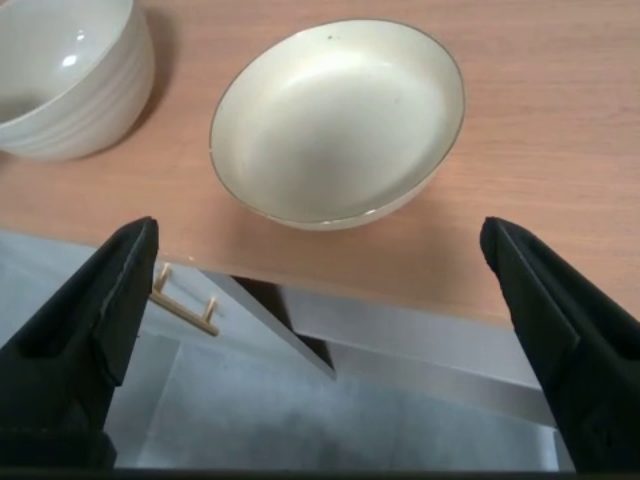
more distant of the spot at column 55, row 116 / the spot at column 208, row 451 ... the spot at column 208, row 451
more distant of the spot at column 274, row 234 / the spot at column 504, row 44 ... the spot at column 504, row 44
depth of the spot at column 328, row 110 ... 30.5 cm
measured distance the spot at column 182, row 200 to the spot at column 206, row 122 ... 7.8 cm
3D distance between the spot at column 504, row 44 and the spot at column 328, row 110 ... 13.2 cm
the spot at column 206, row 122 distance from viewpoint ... 34.3 cm
